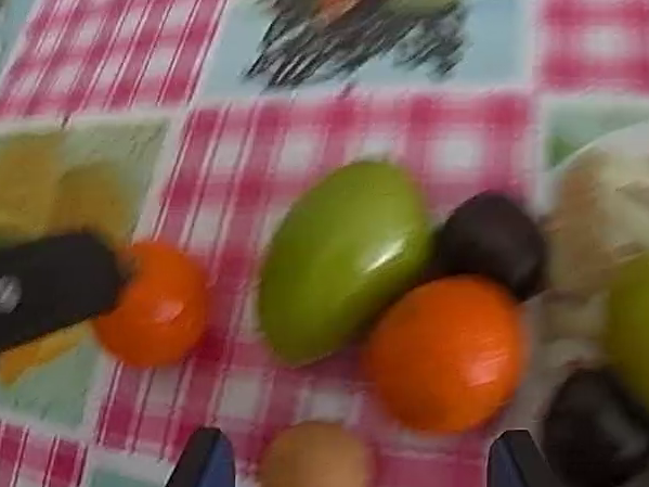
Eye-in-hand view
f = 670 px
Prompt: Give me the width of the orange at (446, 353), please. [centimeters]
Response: 4

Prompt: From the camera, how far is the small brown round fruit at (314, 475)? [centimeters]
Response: 15

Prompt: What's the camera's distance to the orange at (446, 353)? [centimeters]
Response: 14

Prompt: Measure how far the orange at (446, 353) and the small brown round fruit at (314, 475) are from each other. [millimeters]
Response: 42

